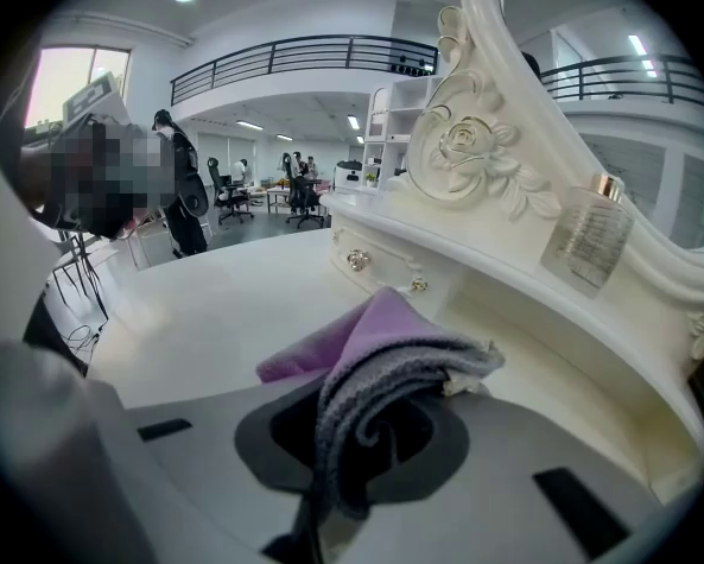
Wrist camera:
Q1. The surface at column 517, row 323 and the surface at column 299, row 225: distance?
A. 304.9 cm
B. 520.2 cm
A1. A

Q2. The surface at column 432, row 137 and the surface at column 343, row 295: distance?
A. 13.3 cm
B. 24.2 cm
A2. B

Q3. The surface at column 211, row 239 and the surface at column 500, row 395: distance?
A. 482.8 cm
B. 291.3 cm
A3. B

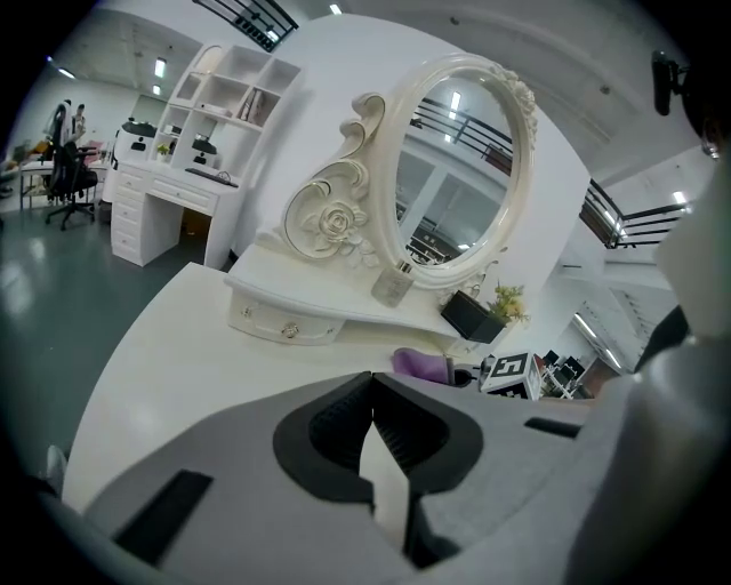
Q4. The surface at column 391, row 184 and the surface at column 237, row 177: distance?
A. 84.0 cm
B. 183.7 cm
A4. B

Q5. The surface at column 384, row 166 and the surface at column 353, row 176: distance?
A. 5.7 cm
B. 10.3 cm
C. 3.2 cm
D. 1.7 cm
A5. A

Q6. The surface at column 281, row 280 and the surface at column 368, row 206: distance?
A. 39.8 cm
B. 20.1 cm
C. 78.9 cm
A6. B

